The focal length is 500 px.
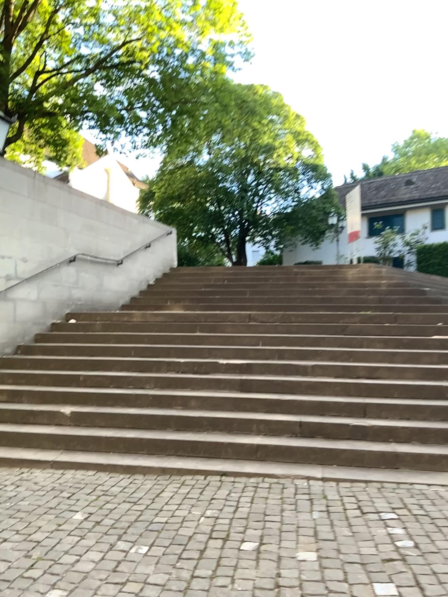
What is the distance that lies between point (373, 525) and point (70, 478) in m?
2.45

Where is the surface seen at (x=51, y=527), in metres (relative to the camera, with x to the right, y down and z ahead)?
(-1.11, 1.52, 3.21)

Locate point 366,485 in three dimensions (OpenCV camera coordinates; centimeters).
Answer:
(111, 150, 386)

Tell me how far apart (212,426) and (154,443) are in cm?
58

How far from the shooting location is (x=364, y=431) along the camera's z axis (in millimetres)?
4469

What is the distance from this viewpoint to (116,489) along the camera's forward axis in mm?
3861

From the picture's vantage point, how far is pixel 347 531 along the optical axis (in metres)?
3.06

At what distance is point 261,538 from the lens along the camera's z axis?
299 centimetres

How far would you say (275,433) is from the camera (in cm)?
462

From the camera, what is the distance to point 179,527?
318cm

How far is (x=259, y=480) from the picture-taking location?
4.02 meters

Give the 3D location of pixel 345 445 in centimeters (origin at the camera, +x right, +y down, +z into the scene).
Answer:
(106, 133, 432)

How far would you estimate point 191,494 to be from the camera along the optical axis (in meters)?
3.73

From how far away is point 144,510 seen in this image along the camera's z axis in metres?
3.45
